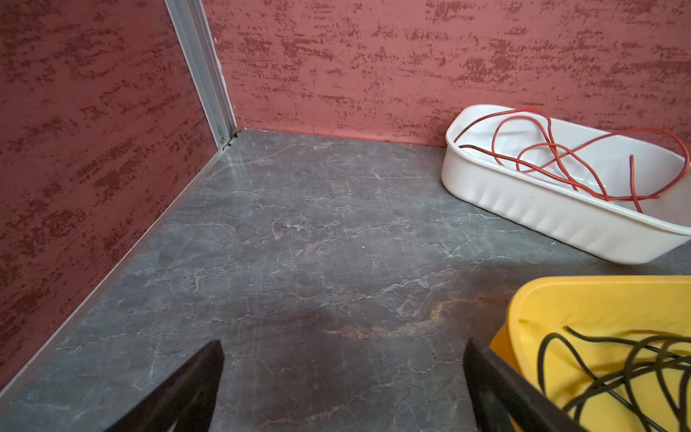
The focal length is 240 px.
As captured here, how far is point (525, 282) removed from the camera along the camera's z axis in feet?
0.780

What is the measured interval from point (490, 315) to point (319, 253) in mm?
168

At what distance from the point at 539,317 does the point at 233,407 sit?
23.9 cm

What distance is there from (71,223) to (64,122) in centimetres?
9.4

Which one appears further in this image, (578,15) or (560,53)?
(560,53)

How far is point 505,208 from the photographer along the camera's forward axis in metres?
0.281

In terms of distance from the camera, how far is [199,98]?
1.337ft

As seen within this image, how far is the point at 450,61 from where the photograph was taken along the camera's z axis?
0.348 metres

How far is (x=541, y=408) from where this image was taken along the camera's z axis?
6.2cm

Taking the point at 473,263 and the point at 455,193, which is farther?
the point at 455,193

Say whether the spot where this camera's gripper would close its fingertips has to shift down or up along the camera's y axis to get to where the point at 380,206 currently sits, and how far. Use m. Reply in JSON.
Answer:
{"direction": "up", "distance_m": 0.060}

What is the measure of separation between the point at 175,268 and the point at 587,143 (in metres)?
0.512

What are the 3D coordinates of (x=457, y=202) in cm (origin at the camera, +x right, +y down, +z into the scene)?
(14.8, -1.4, 31.4)

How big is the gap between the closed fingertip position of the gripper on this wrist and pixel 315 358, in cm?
11.3

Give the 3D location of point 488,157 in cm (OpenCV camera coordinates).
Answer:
(21.4, -7.7, 35.5)

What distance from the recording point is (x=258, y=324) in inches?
8.18

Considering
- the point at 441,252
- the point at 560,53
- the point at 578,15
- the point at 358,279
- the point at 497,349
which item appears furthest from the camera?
the point at 560,53

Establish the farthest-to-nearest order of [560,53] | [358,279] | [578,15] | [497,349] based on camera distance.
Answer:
1. [560,53]
2. [578,15]
3. [358,279]
4. [497,349]

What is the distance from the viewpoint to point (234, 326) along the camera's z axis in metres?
0.206

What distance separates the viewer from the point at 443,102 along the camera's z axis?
15.20 inches

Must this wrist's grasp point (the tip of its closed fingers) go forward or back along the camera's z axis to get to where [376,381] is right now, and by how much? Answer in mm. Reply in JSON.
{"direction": "forward", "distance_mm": 86}

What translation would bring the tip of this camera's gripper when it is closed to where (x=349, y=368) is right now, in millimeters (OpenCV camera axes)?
(6, 59, 93)

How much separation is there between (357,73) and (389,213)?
0.222 m

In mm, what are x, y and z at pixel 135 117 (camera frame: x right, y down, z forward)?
(-260, -114, 305)

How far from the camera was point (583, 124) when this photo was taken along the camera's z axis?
0.376 meters

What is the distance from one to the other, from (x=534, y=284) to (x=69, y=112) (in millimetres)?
428
